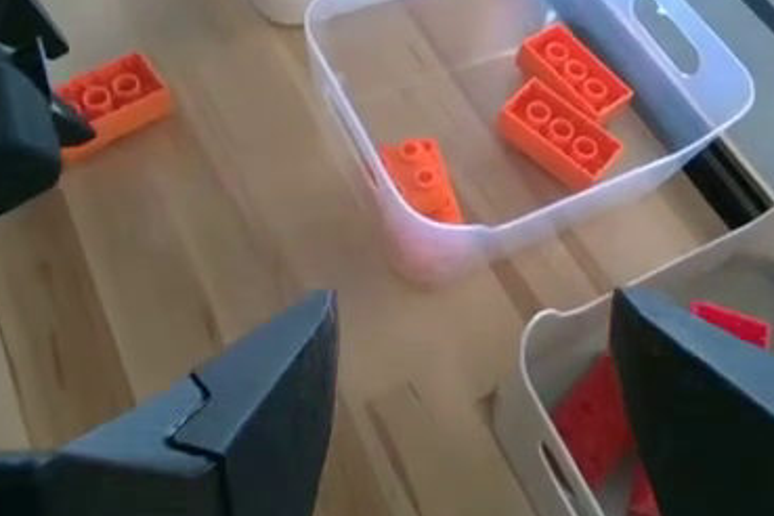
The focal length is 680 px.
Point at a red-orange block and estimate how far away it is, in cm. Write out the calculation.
Position in the image: (118, 93)
Edge pixels: (90, 72), (121, 134)
Span in the image = √((121 − 90)² + (134 − 72)²) = 69 px
True span ≈ 3.8 cm
Depth = focal length × true span / span in the image = 680 × 3.8 / 69 = 37.4 cm
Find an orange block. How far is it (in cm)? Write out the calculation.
Position in the image: (556, 59)
Edge pixels: (532, 36), (611, 112)
Span in the image = √((611 − 532)² + (112 − 36)²) = 110 px
True span ≈ 6.6 cm
Depth = focal length × true span / span in the image = 680 × 6.6 / 110 = 40.8 cm
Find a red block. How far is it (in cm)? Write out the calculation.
Position in the image: (588, 414)
Edge pixels: (580, 380), (605, 478)
Span in the image = √((605 − 580)² + (478 − 380)²) = 101 px
True span ≈ 4.3 cm
Depth = focal length × true span / span in the image = 680 × 4.3 / 101 = 29.0 cm
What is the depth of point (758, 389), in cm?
7.1
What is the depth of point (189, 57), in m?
0.396
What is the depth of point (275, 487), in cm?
7.3
